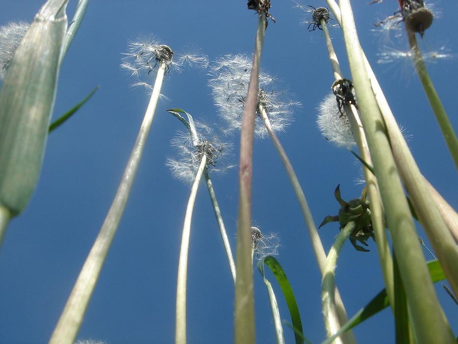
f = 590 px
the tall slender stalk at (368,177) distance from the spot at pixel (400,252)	10.0 cm.
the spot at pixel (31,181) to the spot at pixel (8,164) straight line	1.2 cm.
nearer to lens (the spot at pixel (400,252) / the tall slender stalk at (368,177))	The spot at pixel (400,252).
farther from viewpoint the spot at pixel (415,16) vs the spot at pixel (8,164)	The spot at pixel (415,16).
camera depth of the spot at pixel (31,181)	26.0 cm.
